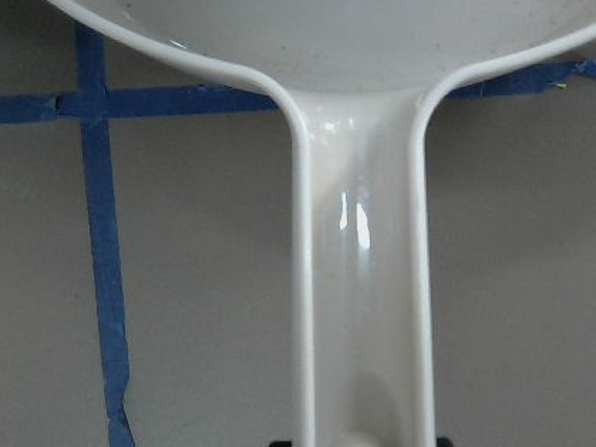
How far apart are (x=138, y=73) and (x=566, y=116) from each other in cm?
15.1

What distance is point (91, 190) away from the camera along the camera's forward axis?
241 mm

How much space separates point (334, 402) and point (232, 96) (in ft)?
0.42

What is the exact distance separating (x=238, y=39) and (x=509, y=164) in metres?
0.10

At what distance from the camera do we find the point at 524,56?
0.17m

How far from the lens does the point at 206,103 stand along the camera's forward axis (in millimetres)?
236

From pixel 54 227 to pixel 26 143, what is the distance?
3.2cm

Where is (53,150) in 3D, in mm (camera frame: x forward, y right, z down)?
(241, -88, -26)

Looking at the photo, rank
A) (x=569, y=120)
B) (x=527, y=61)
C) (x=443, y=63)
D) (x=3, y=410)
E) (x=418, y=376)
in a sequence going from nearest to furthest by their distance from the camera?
(x=418, y=376) → (x=527, y=61) → (x=443, y=63) → (x=569, y=120) → (x=3, y=410)

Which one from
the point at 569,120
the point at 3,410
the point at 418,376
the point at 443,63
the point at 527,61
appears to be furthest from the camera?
the point at 3,410

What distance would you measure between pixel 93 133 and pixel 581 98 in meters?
0.17

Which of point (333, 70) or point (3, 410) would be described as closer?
point (333, 70)

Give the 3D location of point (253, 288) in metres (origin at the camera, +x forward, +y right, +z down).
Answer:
(0.241, -0.016, 0.024)

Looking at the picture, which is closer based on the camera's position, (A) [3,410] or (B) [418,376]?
(B) [418,376]

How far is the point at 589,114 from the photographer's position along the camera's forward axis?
22.9 cm

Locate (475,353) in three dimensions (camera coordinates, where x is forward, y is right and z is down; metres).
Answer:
(0.239, 0.065, 0.048)

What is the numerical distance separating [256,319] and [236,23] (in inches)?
4.07

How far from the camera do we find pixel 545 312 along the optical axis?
0.24 metres

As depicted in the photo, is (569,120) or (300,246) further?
(569,120)

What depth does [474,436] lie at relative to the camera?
24.2 centimetres

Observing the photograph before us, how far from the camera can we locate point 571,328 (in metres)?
0.24

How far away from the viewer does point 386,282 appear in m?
0.15

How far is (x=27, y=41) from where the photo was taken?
0.780 ft
